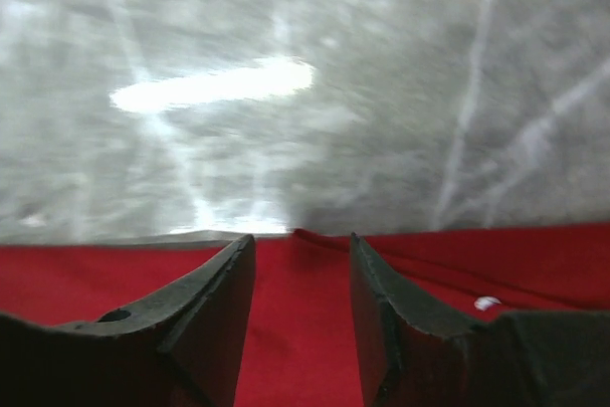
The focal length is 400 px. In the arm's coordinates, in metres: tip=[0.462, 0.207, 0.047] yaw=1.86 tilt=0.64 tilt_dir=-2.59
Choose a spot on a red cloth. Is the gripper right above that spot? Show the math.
Red cloth: at (298, 390)
Going straight down, the gripper lands at: (314, 223)
Gap right in the image: about -0.005 m
Gap up in the image: about -0.081 m
Image right, in the arm's axes = (cos(yaw), sin(yaw)) = (cos(1.86), sin(1.86)) = (-0.285, 0.958)
Image up, in the arm's axes = (-sin(yaw), cos(yaw)) = (-0.958, -0.285)
Move = gap right * image right + gap up * image up = -0.005 * (-0.285, 0.958) + (-0.081) * (-0.958, -0.285) = (0.079, 0.018) m
New position = tip + move = (0.462, 0.207) + (0.079, 0.018) = (0.541, 0.225) m
Length of the move = sqrt(0.079^2 + 0.018^2) = 0.081 m
Lined up (within 0.02 m)? 0.081 >= 0.02, so no
